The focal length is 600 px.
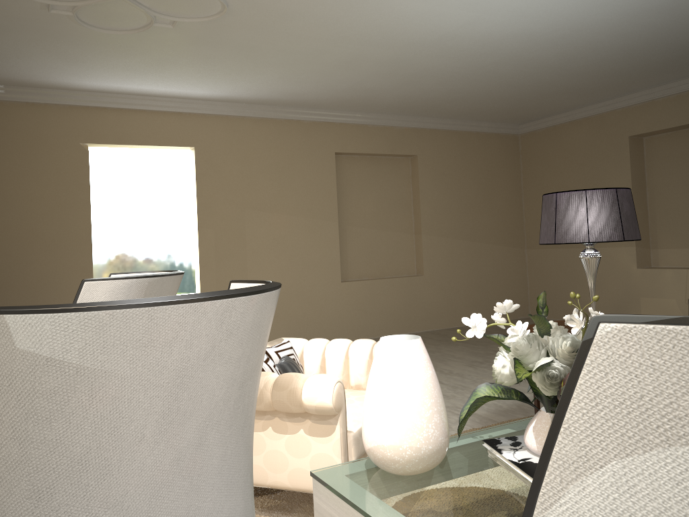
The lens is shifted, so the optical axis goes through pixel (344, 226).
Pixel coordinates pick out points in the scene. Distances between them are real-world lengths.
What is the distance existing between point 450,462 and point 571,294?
4.65 metres

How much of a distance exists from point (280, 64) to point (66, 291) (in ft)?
8.32

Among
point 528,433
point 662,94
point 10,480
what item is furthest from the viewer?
point 662,94

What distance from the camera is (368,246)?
642 centimetres

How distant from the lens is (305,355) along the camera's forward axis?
2.72 metres

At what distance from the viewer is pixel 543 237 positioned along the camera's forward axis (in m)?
2.97

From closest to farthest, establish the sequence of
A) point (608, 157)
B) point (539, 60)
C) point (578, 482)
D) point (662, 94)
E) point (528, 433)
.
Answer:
1. point (578, 482)
2. point (528, 433)
3. point (539, 60)
4. point (662, 94)
5. point (608, 157)

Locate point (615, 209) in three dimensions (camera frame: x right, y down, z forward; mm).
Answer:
(1263, -82, 2778)

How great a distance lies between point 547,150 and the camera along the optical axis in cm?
696

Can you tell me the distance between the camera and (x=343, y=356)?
2655 millimetres

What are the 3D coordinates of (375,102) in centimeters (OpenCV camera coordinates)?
(30, -122, 585)

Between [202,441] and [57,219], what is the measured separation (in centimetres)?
479

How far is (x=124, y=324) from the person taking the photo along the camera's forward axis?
0.54 meters

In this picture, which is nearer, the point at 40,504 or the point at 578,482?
the point at 578,482

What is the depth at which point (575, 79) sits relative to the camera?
532 centimetres

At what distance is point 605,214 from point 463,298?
163 inches

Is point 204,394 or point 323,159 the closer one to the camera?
point 204,394

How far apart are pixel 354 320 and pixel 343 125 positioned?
2.01m

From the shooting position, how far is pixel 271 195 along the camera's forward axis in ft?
18.9

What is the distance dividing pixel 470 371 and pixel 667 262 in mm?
2814

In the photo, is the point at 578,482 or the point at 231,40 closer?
the point at 578,482

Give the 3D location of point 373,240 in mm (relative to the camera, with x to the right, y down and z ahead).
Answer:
(317, 153, 6451)

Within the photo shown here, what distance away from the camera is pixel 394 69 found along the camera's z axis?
15.7 ft
